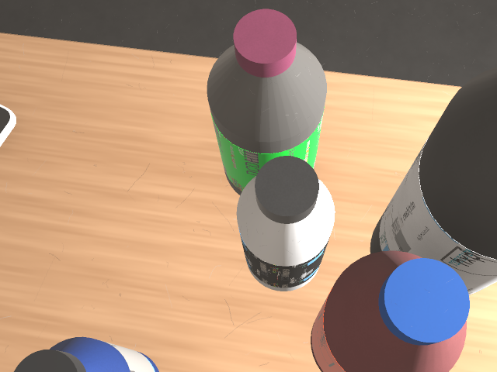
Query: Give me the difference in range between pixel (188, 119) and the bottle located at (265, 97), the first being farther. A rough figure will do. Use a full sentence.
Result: The distance from the camera to pixel (188, 119) minus the distance to the bottle located at (265, 97) comes out to 15 cm.
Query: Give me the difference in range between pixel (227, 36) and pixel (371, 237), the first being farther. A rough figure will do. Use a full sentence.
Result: The distance from the camera to pixel (227, 36) minus the distance to pixel (371, 237) comes out to 89 cm.
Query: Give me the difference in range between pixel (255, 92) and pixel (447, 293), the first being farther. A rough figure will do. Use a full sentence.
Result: The distance from the camera to pixel (255, 92) minus the distance to pixel (447, 293) comes out to 9 cm.
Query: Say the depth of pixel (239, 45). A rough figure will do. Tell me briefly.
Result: The distance between the lens and pixel (239, 45) is 28 cm.
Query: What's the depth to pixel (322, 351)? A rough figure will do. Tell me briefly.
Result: From the lens, pixel (322, 351) is about 32 cm away.
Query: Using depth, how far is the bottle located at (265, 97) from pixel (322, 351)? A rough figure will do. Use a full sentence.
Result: The Euclidean distance from the bottle located at (265, 97) to pixel (322, 351) measures 14 cm.
